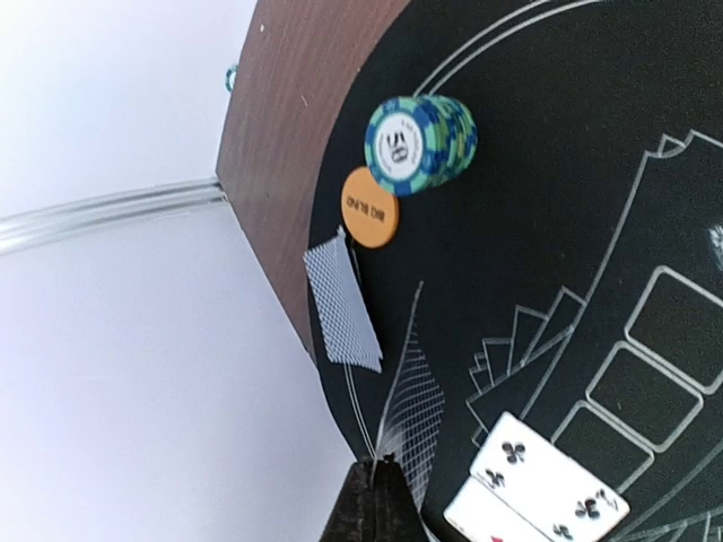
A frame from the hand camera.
(1) camera to the spot at pixel x=497, y=324 distance pls
Use centimetres. No need to be exact. Format: JSON
Solution: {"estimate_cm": 18}
(2) How do the spot at pixel x=133, y=465 and the spot at pixel x=123, y=342 compare, which is closer to the camera? Format: JSON
Solution: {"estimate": "spot at pixel x=133, y=465"}
(3) How far off is the spot at pixel x=123, y=342 from the spot at pixel x=133, y=465 (centimetres)? No need to be exact. Format: JSON
Solution: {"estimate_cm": 13}
